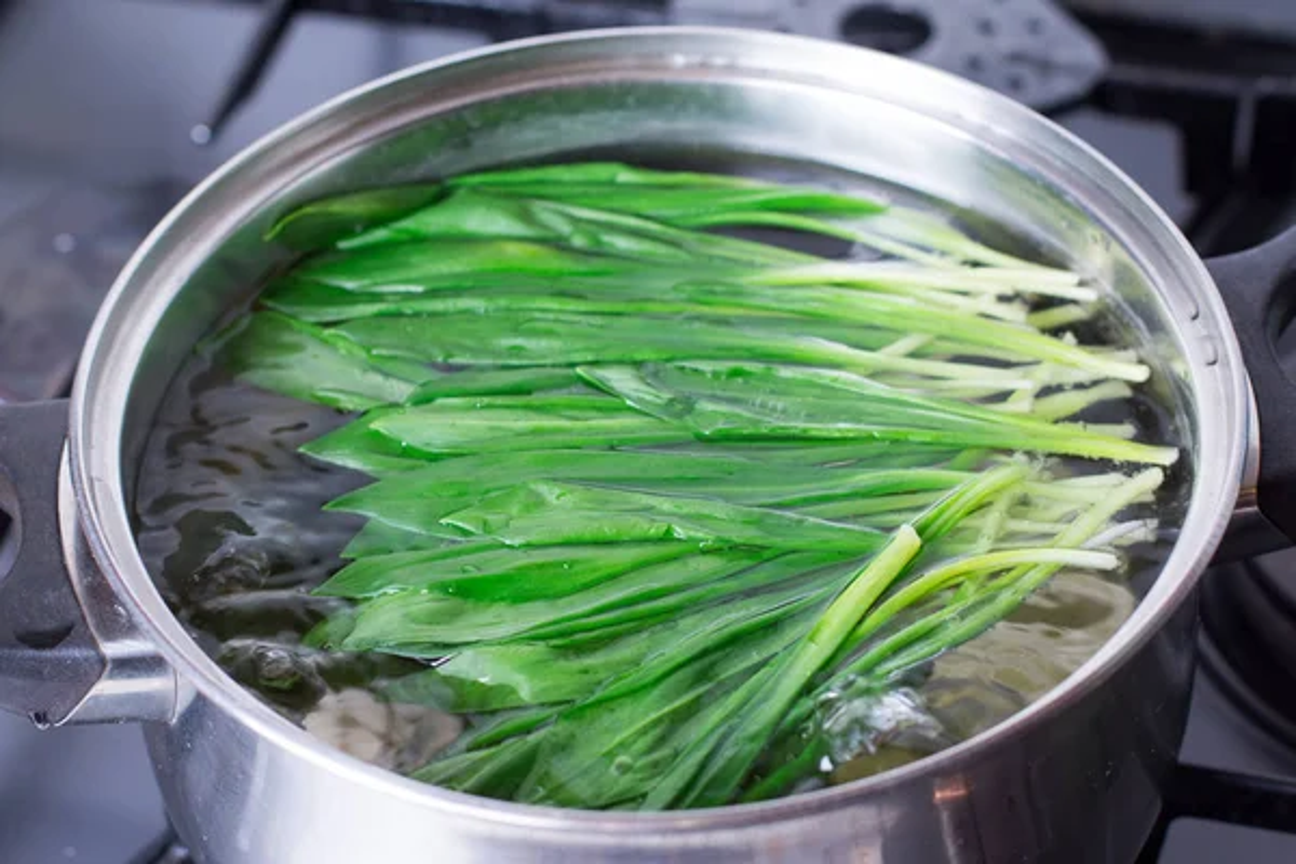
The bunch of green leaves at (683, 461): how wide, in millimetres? The breadth of the bunch of green leaves at (683, 461) is about 137 millimetres.
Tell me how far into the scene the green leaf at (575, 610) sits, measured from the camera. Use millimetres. The estimated depth of the green leaf at (575, 610) from the camera is 460 millimetres.
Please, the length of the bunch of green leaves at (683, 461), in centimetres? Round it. End to end, the bunch of green leaves at (683, 461) spans about 21 centimetres.
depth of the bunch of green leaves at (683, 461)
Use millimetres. Looking through the camera, the bunch of green leaves at (683, 461) is about 491 millimetres away.
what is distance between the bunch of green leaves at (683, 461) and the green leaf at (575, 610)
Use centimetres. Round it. From the bunch of green leaves at (683, 461) to the green leaf at (575, 610) it is 5 centimetres.
